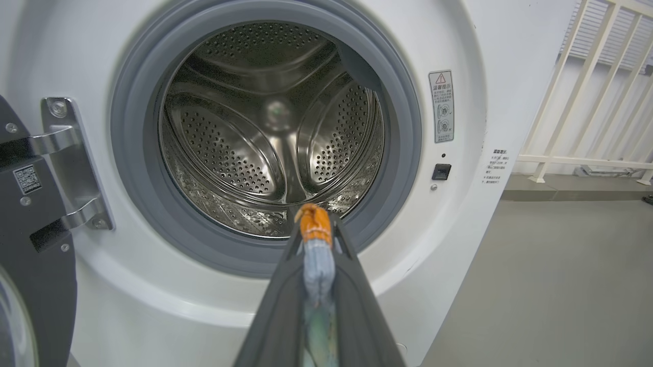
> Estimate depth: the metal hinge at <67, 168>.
~0.229 metres
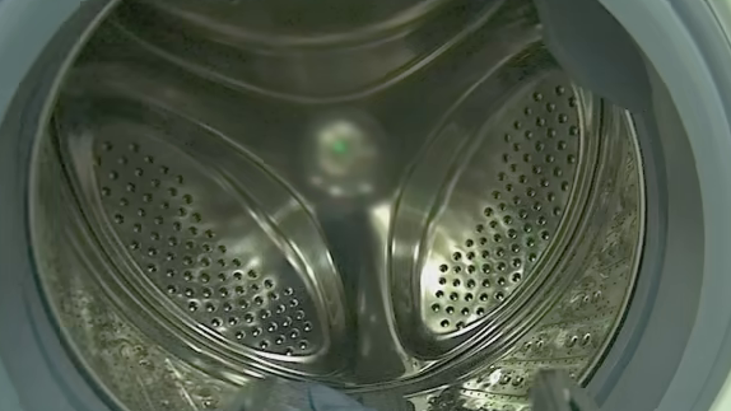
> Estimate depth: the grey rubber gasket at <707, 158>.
~0.231 metres
